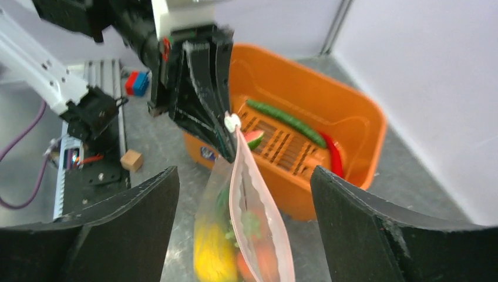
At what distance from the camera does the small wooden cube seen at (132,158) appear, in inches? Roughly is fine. 20 in
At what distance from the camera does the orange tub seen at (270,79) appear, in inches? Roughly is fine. 24 in
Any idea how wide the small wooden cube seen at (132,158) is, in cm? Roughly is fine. 4 cm
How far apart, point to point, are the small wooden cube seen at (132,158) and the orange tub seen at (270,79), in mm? 358 mm
